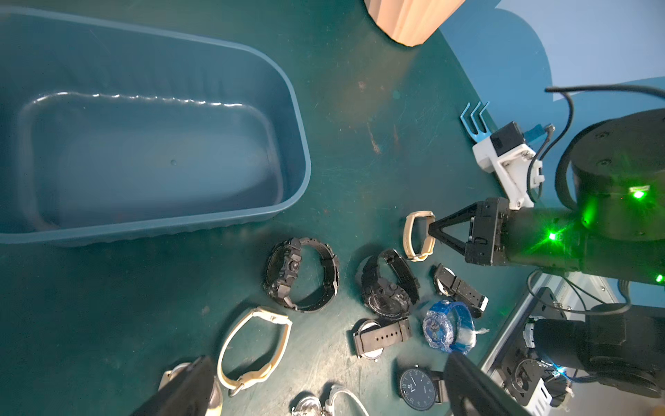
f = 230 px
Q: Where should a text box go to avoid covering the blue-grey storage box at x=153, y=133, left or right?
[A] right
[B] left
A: A
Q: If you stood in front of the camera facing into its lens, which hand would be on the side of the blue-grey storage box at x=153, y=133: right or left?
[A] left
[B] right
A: B
